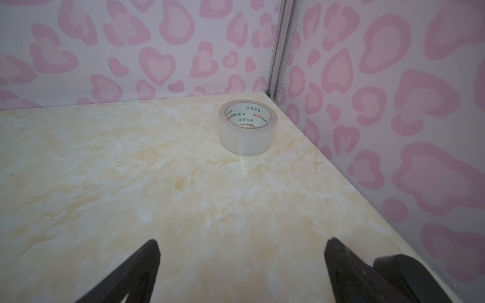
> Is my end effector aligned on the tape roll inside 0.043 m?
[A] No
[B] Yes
B
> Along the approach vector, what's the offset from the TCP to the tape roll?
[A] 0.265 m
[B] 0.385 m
A
